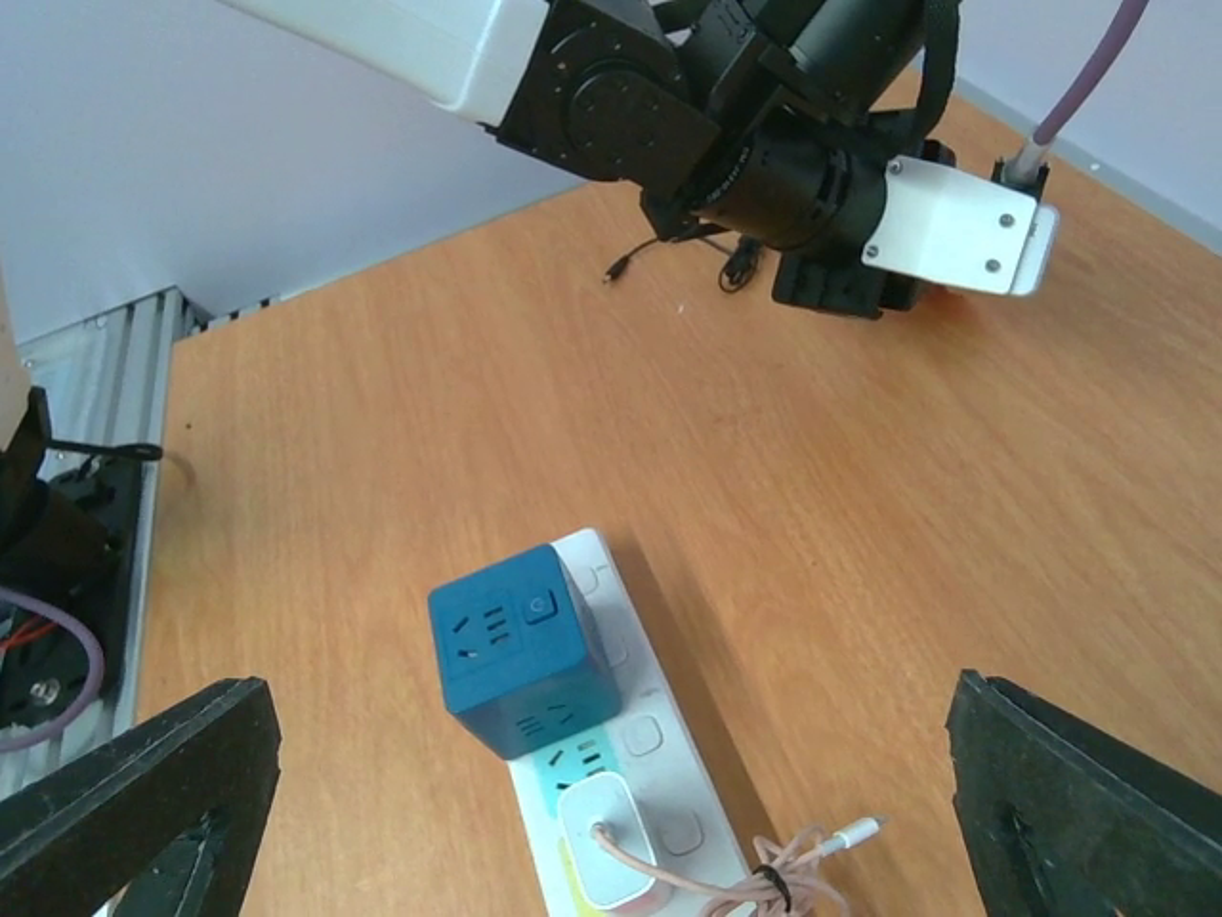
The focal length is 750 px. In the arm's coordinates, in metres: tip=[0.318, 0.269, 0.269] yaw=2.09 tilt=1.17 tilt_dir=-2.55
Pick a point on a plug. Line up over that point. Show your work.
Plug: at (600, 801)
Going straight down, the gripper lands: below the picture
Gap right in the picture ≈ -0.036 m
Gap up in the picture ≈ 0.045 m
Picture right, in the arm's axes = (cos(yaw), sin(yaw)) = (cos(2.09), sin(2.09)) = (-0.496, 0.868)
Picture up, in the arm's axes = (-sin(yaw), cos(yaw)) = (-0.868, -0.496)
Move = gap right * picture right + gap up * picture up = -0.036 * (-0.496, 0.868) + 0.045 * (-0.868, -0.496) = (-0.021, -0.054) m
Goal = tip + move = (0.318, 0.269) + (-0.021, -0.054) = (0.297, 0.215) m
Length of the move = sqrt((-0.021)^2 + (-0.054)^2) = 0.058 m
Lined up to begin with (within 0.02 m)? 0.058 >= 0.02, so no
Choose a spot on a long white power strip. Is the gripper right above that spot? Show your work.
Long white power strip: at (646, 746)
Going straight down, the gripper lands: below the picture
Gap right in the picture ≈ -0.023 m
Gap up in the picture ≈ 0.079 m
Picture right, in the arm's axes = (cos(yaw), sin(yaw)) = (cos(2.09), sin(2.09)) = (-0.496, 0.868)
Picture up, in the arm's axes = (-sin(yaw), cos(yaw)) = (-0.868, -0.496)
Move = gap right * picture right + gap up * picture up = -0.023 * (-0.496, 0.868) + 0.079 * (-0.868, -0.496) = (-0.057, -0.059) m
Goal = tip + move = (0.318, 0.269) + (-0.057, -0.059) = (0.261, 0.210) m
Length of the move = sqrt((-0.057)^2 + (-0.059)^2) = 0.082 m
Lined up (within 0.02 m)? 0.082 >= 0.02, so no
